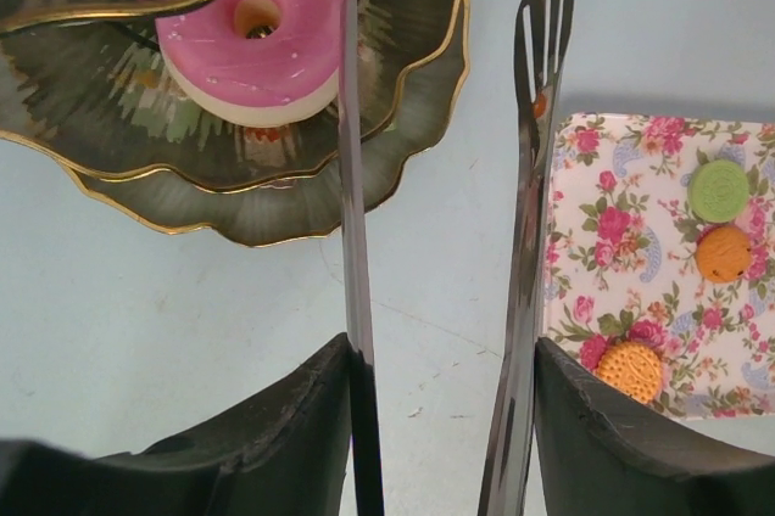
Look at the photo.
Operator: From the middle of the image, which direction, right or left, should a sideways sweep go so that it reaches the border having never met the green macaron near column 718, row 189?
Robot: Left.
Operator: To shove the orange biscuit toward the middle of the image, which side of it do you press on, right or left?
Robot: Right.
Operator: With depth measured from the camera, does `depth(the pink donut cake) > depth(the green macaron near column 718, row 189)` hold?
Robot: No.
Operator: If something were placed exactly halfway between the pink donut cake and the orange biscuit, would it appear to the right of the pink donut cake?
Robot: Yes.
Operator: If the pink donut cake must leave the photo by the nearest side, which way does it travel, left or right?
Robot: Left.
Operator: In 'the pink donut cake is ___ the camera than the orange biscuit', which phrase, farther from or closer to, would make the sentence right?
Robot: Closer to.
